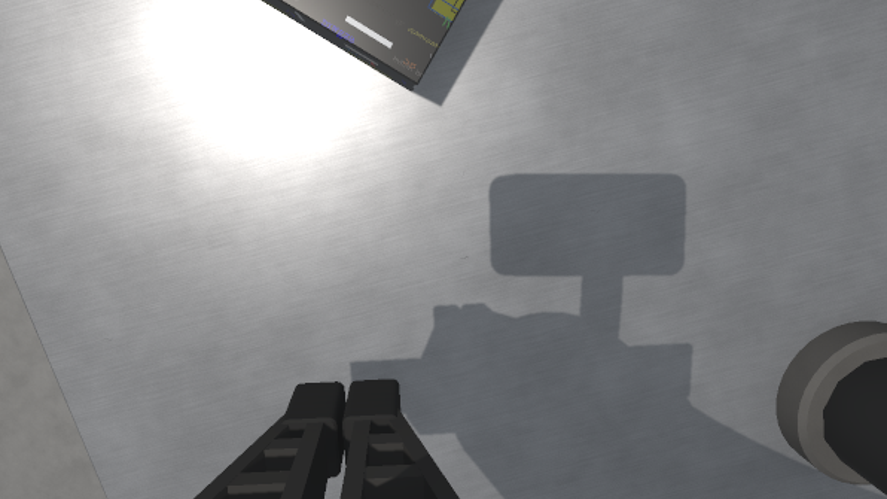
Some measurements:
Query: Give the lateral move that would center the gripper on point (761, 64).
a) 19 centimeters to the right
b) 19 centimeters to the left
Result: a
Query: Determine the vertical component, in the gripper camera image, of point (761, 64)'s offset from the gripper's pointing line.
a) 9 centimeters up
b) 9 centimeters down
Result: a
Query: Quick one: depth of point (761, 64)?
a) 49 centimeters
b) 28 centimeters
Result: b
